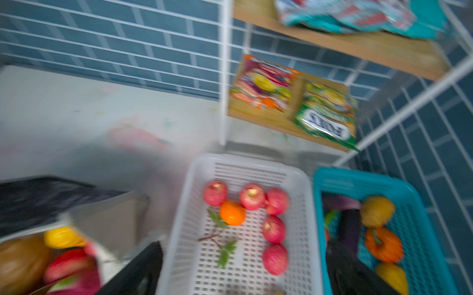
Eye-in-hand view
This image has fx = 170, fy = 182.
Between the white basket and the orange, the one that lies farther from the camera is the orange.
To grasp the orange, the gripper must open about 5.8 centimetres.
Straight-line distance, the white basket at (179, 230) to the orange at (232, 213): 11.2 centimetres.
